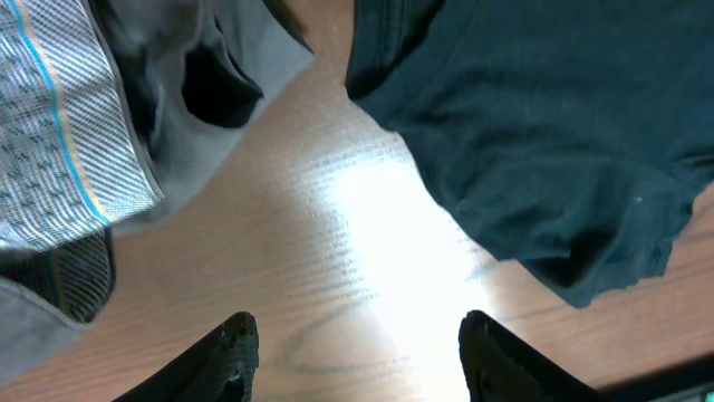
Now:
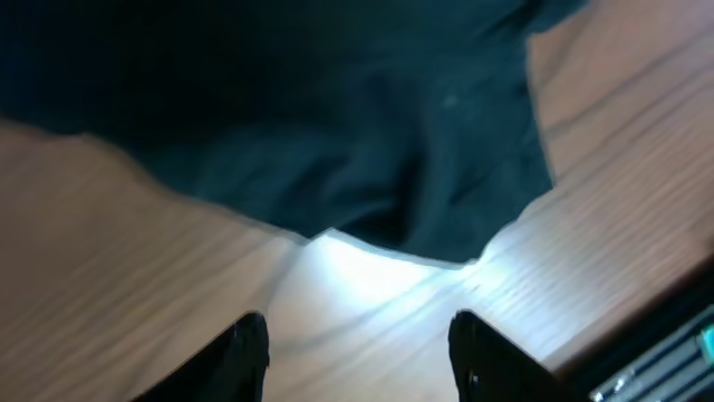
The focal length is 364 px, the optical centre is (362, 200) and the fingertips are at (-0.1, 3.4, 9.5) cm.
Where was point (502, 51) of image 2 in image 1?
[692, 180]
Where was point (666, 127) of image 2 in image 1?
out of view
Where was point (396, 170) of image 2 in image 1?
[579, 233]
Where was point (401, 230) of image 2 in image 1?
[571, 276]
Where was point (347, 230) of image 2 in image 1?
[528, 263]
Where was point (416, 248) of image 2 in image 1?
[570, 292]
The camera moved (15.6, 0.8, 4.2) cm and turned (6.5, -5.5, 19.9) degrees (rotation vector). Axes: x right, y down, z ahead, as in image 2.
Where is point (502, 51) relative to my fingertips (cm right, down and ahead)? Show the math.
In image 1: (692, 180)
Lens distortion: small
With the camera's turn undone = (692, 180) rotated by (-6.5, 5.5, -19.9) degrees = (732, 94)
Disparity in x = 732 - 502 = 230 px
Pixels from centre = 732 - 362 = 370 px
Depth = (focal length * move right - pixels from centre * move ahead) / disparity = (364 * 15.6 - 370 * 4.2) / 230 = (5678.4 - 1554) / 230 = 4124.4 / 230 = 17.9 cm
Right of the camera = (x - centre x) * depth / focal length = (502 - 362) * 17.9 / 364 = 6.9 cm
Down from the camera = (y - centre y) * depth / focal length = (51 - 200) * 17.9 / 364 = -7.3 cm
Offset = (right, down, depth) - fingertips = (6.9, -7.3, 17.9) - (-0.1, 3.4, 9.5) = (7.0, -10.7, 8.4) cm
Would closing now pinch that exact spot? no
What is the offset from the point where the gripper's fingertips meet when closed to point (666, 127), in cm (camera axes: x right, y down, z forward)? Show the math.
In image 1: out of view, so can't triangulate
Depth ~ 20.7 cm
Right of the camera ~ 17.6 cm
Down from the camera ~ -4.2 cm
Offset = (right, down, depth) - fingertips = (17.6, -4.2, 20.7) - (-0.1, 3.4, 9.5) = (17.7, -7.6, 11.2) cm
Would closing now pinch that exact spot? no
